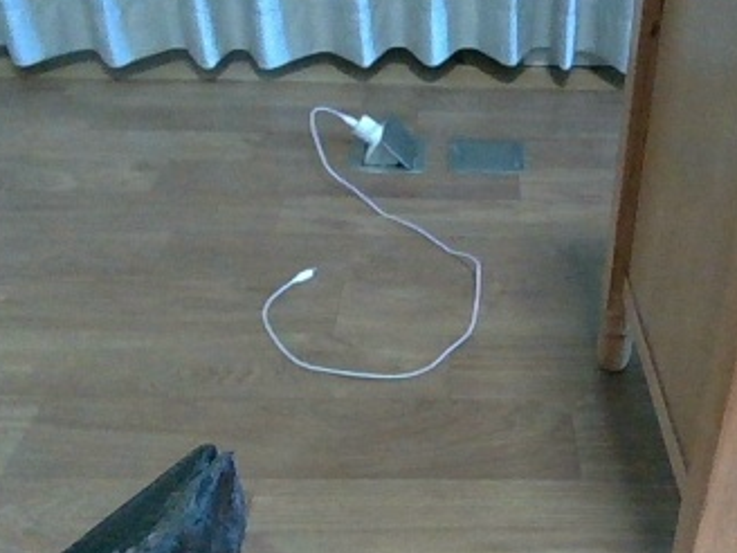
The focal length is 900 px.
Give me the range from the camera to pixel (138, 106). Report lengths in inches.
Its depth is about 68.8 in.
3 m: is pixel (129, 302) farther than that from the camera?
no
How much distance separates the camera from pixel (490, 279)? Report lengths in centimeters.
I'd estimate 115.2 cm.
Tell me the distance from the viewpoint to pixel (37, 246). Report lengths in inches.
It's 50.9 in away.
